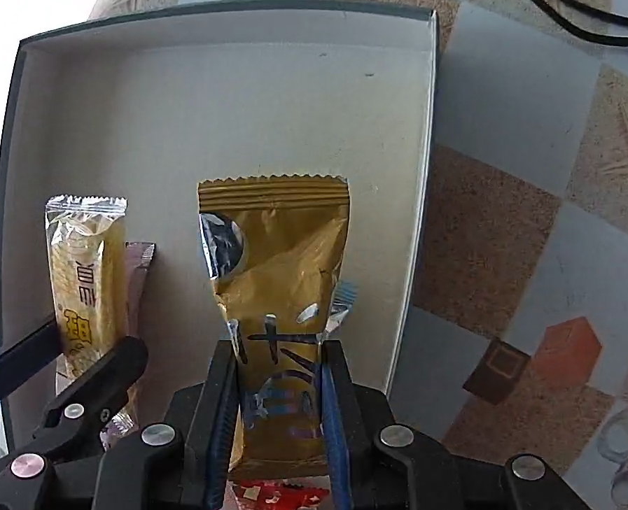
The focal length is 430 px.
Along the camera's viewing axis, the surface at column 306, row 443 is 107 millimeters out.
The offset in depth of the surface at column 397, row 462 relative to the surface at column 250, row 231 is -29 millimeters.
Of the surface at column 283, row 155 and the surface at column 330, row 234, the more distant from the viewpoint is the surface at column 283, row 155.
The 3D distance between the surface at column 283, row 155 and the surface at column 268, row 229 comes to 111 millimeters.
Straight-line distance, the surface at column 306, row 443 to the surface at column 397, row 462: 44 millimeters.
